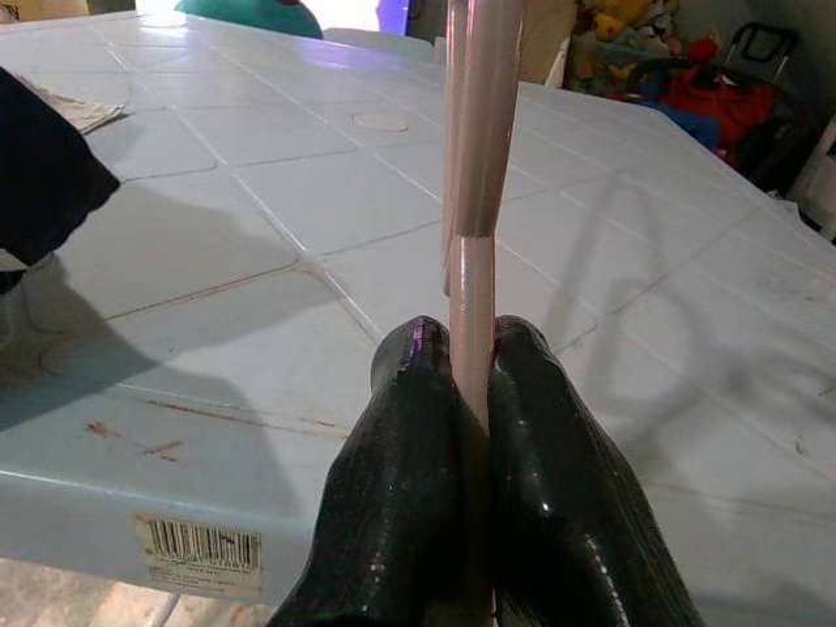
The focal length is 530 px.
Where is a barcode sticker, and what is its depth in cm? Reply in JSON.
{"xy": [190, 555], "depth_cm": 14.3}
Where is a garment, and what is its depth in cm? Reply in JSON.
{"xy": [54, 182], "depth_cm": 14.1}
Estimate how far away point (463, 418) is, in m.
0.074
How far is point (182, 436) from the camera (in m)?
0.153
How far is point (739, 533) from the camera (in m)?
0.168
